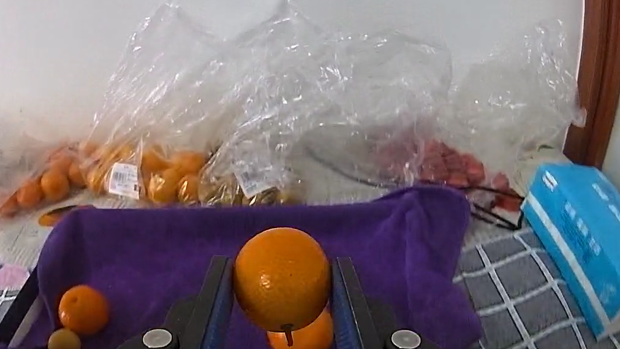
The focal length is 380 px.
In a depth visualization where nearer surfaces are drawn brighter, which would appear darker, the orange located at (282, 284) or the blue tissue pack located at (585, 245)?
the blue tissue pack
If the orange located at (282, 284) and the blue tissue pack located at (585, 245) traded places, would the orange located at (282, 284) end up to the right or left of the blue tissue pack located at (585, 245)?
right
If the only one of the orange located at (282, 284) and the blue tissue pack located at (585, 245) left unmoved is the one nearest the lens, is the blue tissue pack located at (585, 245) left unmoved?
no
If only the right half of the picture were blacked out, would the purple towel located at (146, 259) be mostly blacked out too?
no
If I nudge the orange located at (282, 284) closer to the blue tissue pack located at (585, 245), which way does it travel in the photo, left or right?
right
